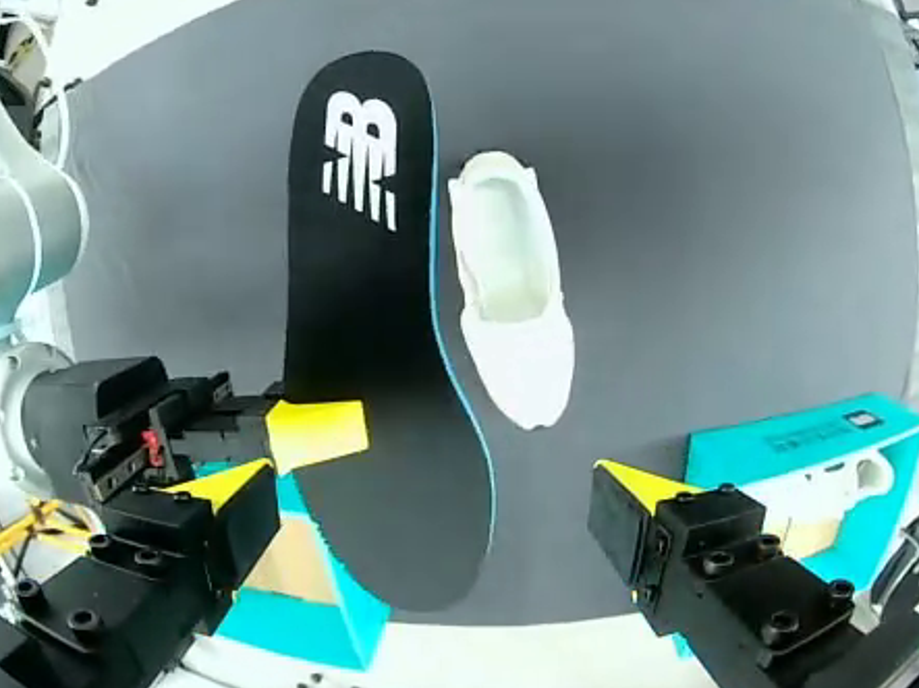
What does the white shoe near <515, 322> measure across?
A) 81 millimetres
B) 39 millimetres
A
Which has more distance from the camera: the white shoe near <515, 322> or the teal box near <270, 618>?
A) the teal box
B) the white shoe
A
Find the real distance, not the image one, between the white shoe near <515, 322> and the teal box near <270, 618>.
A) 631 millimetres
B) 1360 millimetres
A
